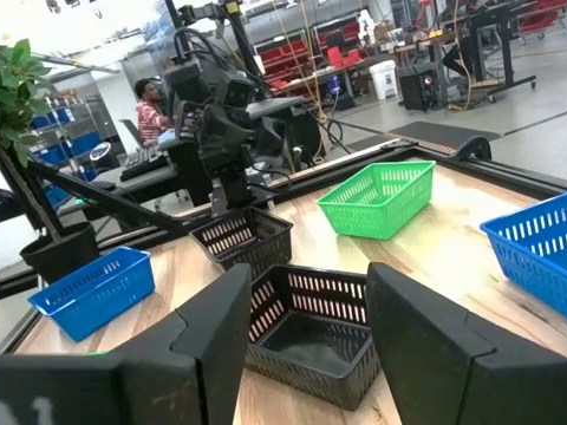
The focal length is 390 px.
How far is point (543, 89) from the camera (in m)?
3.764
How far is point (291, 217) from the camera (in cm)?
67.7
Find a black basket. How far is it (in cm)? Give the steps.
Pixel: (310, 334)
Endpoints: (310, 394), (320, 270)
Size in pixels = √((320 − 310)² + (394 − 270)²) = 124 px
True size ≈ 11.4 cm
Distance from the camera = focal length × true size / size in pixels = 390 × 11.4 / 124 = 35.9 cm
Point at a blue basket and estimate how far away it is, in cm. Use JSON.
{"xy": [89, 296], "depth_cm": 50.3}
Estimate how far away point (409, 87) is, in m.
4.235
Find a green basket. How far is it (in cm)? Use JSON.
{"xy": [370, 193], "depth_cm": 62.5}
